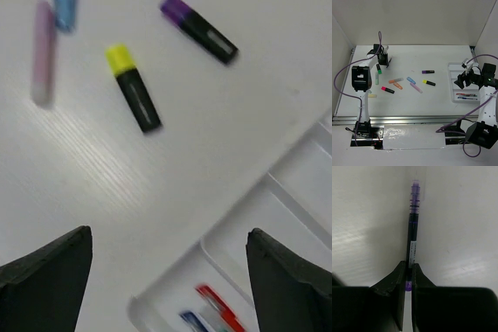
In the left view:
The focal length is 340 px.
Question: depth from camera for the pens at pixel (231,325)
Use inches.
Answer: The camera is 13.6 inches from the pens at pixel (231,325).

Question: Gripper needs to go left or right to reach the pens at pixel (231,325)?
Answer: Easy: right.

